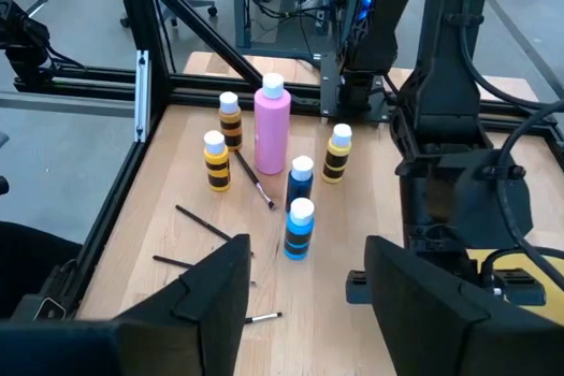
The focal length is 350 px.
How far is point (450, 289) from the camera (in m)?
0.070
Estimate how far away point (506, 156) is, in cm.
25.7
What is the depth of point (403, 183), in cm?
35.7
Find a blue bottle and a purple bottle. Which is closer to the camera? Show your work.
Blue bottle: at (300, 216), depth ≈ 40.3 cm
Purple bottle: at (272, 96), depth ≈ 45.9 cm
Compare the depths: 40.3 < 45.9
Closer: blue bottle
